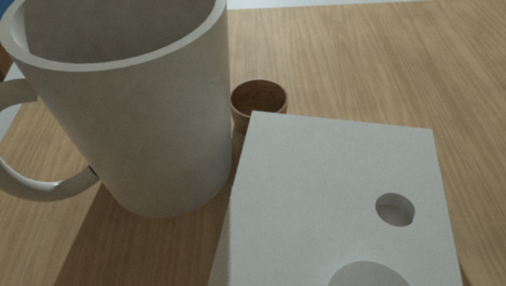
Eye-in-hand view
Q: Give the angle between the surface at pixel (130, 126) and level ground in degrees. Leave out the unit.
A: 87
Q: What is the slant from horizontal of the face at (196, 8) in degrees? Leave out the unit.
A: 87
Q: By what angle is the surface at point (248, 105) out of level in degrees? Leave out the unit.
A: 0
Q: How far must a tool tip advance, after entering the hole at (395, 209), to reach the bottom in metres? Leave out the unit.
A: 0.010
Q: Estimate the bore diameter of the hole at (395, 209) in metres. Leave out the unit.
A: 0.017
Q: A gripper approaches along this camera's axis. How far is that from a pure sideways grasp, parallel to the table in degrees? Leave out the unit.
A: 49
